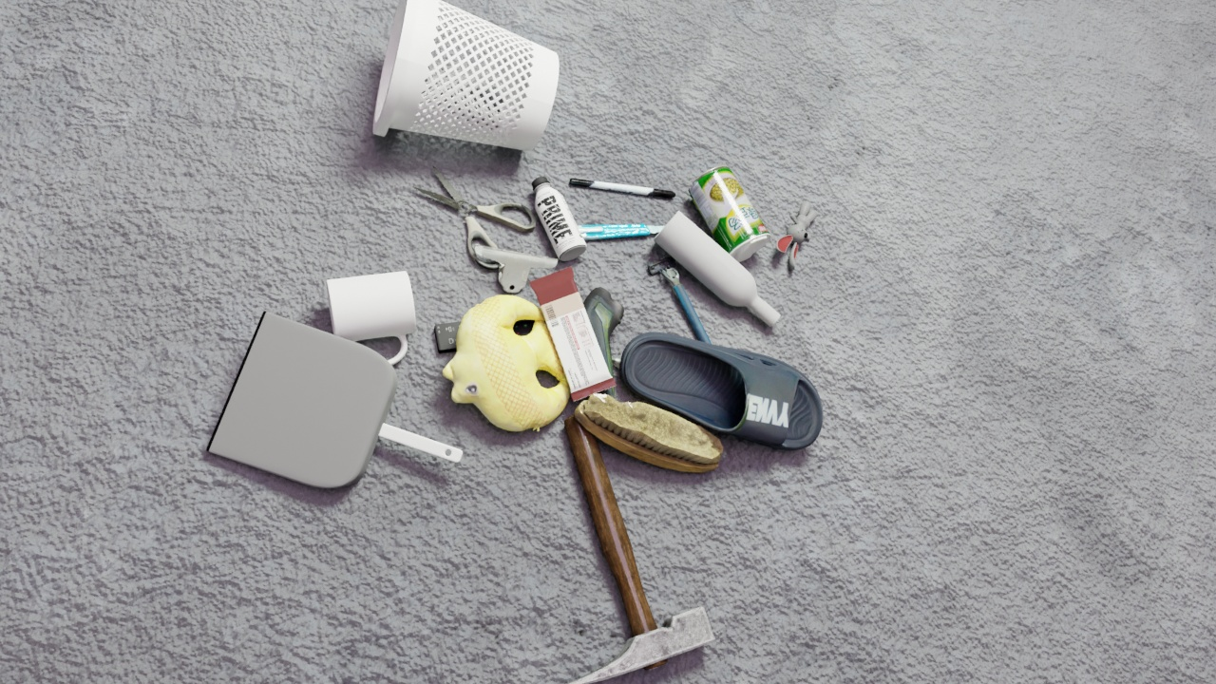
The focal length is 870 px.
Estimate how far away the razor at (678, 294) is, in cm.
115.7
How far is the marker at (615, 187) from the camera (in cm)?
121.0
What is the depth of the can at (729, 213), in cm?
120.2
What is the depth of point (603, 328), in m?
1.06
